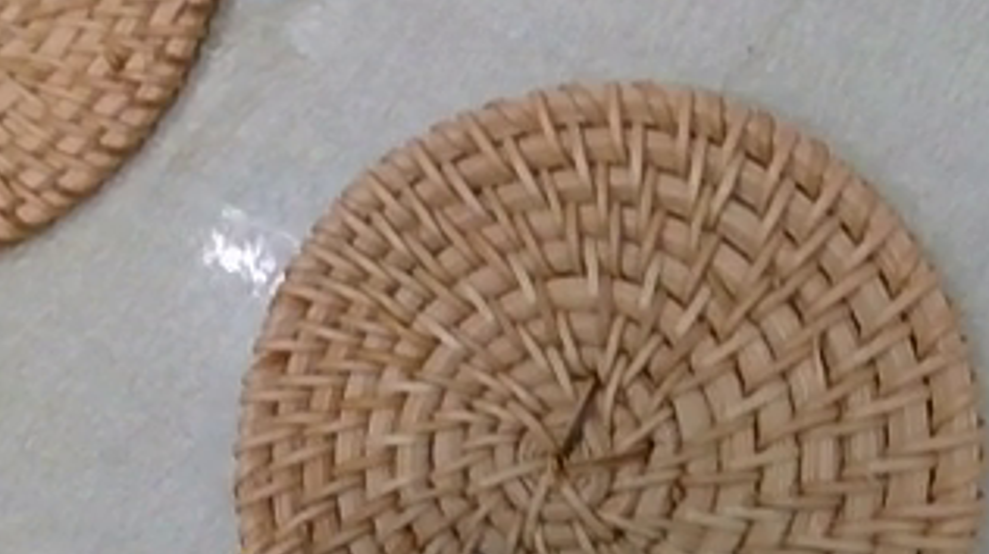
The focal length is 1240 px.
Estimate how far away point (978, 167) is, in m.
0.150
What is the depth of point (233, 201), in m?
0.185
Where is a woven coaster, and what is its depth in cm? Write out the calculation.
Location: (608, 342)
Opposite edges: (240, 468), (977, 415)
Span in pixels = √((977 − 240)² + (468 − 415)²) = 739 px
Actual span ≈ 9.6 cm
Distance = focal length × actual span / span in pixels = 1240 × 9.6 / 739 = 16.1 cm
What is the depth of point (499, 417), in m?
0.164
